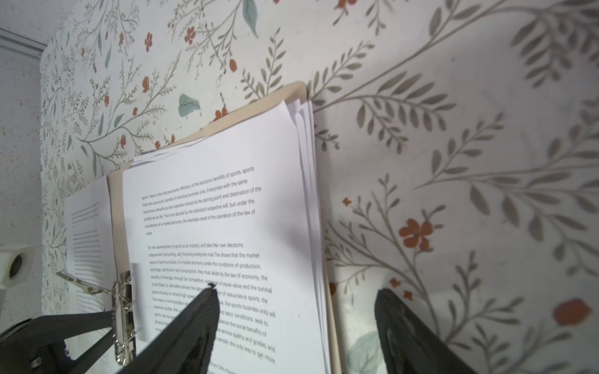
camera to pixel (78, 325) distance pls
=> 0.198 metres
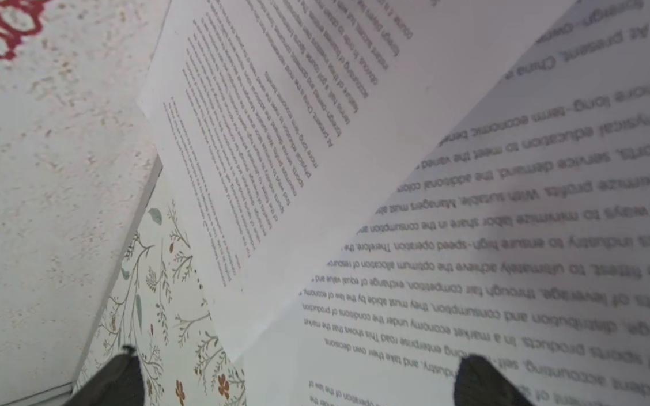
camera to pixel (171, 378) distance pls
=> 0.316 metres
